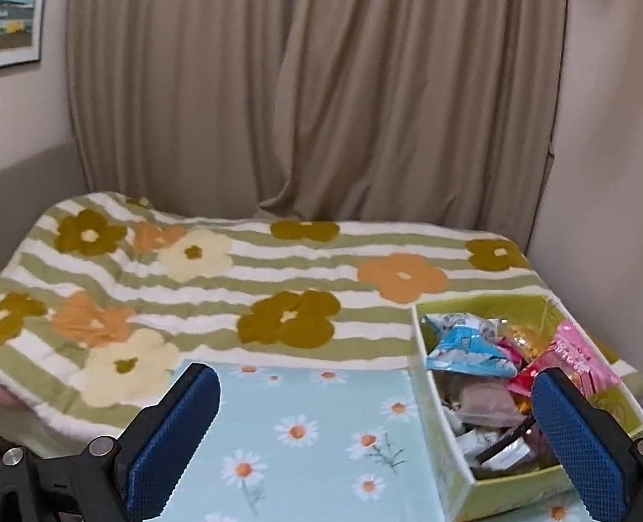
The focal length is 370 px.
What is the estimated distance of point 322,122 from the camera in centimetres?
148.0

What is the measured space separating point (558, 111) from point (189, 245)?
1.604 m

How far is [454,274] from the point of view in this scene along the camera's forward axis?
4.016ft

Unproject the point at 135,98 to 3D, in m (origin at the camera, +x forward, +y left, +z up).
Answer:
(1.461, 0.891, 0.740)

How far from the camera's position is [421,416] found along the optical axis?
1.599 feet

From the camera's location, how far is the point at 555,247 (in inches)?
52.29

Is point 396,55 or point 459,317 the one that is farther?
point 396,55

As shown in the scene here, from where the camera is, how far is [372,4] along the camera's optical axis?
4.048 ft

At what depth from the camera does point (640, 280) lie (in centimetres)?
82.7

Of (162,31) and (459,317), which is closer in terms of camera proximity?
(459,317)

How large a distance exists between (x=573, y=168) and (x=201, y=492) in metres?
1.546

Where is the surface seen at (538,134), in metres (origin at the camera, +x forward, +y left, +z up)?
(1.334, -0.915, 0.557)

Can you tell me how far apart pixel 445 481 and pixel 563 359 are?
0.671 feet

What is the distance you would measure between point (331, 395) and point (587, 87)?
140.8 cm

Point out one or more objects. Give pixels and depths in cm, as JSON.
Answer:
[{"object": "pink packet", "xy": [581, 358], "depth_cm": 35.5}, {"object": "yellow-green box", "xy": [497, 490], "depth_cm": 29.5}, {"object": "light blue daisy cloth", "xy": [316, 473], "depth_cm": 43.3}, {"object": "blue packet", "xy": [467, 352], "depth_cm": 42.5}, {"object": "green-striped flower blanket", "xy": [267, 292], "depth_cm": 113.1}, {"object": "beige curtain", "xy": [316, 74], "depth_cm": 136.7}]

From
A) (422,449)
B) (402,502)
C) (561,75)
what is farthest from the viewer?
(561,75)

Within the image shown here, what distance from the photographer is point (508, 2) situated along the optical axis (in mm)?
1149

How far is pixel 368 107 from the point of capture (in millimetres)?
1457
